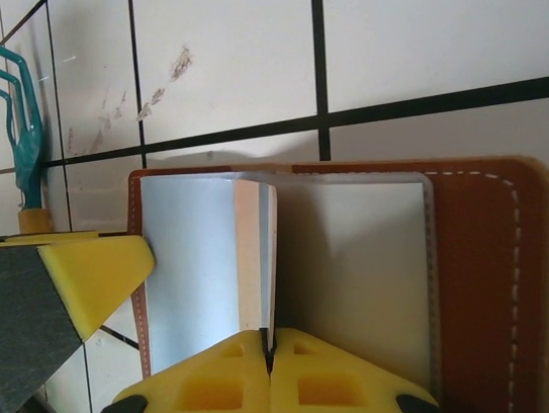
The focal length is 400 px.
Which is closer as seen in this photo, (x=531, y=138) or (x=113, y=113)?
(x=531, y=138)

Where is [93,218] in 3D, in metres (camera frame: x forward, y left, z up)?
(0.226, 0.104, -0.007)

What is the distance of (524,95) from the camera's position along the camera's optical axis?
3.13 inches

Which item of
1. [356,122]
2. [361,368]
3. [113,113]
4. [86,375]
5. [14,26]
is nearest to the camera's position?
[361,368]

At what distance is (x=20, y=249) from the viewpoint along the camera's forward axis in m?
0.128

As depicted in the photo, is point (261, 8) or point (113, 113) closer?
point (261, 8)

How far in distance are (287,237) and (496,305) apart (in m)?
0.051

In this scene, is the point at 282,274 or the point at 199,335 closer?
the point at 282,274

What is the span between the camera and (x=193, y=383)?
6.9 cm

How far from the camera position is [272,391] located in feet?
0.211

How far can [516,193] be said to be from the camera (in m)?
0.067

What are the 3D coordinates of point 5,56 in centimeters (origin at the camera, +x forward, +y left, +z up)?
(25.1, 17.5, 9.8)

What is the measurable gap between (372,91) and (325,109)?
1.5cm

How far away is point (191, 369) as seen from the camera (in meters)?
0.071

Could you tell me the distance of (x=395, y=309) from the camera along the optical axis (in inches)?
3.34

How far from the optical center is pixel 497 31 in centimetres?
8.1

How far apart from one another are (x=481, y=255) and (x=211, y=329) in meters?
0.097

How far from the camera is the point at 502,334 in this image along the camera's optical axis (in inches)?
2.80

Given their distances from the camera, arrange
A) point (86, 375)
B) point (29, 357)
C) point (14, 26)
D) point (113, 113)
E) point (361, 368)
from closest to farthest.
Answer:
point (361, 368) < point (29, 357) < point (113, 113) < point (86, 375) < point (14, 26)

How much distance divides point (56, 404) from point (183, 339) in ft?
0.800

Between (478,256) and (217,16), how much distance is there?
0.371 feet

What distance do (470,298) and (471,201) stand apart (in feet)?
0.058

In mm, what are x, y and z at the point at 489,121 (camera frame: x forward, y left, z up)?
(84, -45, 18)
